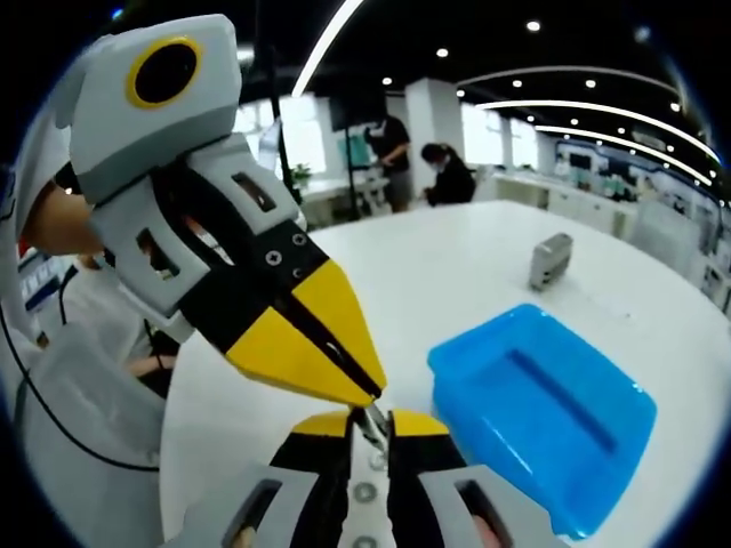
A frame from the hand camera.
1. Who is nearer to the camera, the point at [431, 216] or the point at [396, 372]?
point at [396, 372]
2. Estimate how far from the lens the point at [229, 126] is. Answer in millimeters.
73
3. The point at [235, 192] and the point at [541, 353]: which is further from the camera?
point at [541, 353]
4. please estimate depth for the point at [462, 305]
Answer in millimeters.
290
